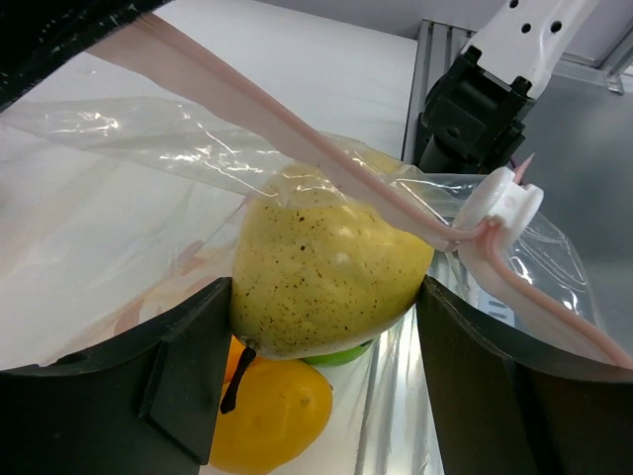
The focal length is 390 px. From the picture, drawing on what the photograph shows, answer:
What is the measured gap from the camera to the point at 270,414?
0.764ft

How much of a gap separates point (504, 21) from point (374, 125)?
209 millimetres

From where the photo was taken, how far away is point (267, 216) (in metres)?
0.127

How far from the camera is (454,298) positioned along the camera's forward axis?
0.120 metres

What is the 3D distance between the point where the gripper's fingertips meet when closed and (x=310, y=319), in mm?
30

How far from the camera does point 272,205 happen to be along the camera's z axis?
0.127 meters

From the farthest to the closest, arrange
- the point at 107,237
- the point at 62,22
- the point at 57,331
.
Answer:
the point at 107,237, the point at 57,331, the point at 62,22

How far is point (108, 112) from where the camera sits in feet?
1.402

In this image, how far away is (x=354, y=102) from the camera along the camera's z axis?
49.9 cm

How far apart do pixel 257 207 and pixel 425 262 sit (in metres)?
0.061

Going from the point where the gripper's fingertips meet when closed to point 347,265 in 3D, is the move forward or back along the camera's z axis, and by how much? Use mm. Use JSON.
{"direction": "back", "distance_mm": 31}

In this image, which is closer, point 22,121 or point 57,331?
point 57,331

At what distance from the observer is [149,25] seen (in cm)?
8.2

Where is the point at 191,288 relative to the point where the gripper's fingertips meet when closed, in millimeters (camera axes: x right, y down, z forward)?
(-119, 26, 200)

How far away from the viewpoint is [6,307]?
32.1cm

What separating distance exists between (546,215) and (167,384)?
468mm

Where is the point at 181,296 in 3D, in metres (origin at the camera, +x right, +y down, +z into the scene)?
(-0.125, 0.052, 0.345)

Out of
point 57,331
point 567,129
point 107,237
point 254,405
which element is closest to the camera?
point 254,405

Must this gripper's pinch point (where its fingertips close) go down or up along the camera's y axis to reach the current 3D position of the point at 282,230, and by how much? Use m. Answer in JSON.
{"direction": "up", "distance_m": 0.022}

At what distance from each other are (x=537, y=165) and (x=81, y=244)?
520 mm

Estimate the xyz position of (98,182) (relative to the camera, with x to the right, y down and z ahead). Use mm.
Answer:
(-227, -56, 390)

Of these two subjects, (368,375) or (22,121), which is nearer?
(368,375)

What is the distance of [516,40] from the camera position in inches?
11.25

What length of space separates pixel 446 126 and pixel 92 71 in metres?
0.418

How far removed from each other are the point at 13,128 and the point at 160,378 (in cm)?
46.2

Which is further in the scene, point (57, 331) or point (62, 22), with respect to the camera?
point (57, 331)

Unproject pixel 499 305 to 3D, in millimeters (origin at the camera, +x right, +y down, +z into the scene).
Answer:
(176, 66, 378)
